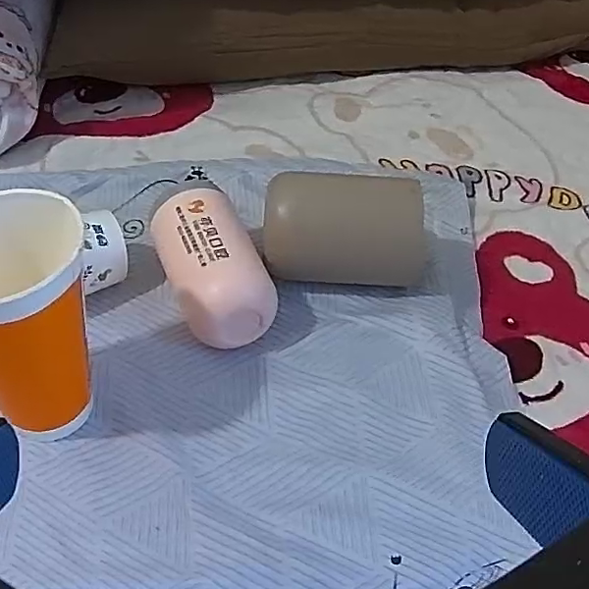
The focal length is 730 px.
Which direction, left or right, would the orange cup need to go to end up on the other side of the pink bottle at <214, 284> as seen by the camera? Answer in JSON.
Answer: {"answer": "right"}
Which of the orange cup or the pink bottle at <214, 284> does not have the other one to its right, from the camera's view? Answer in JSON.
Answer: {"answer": "the pink bottle"}
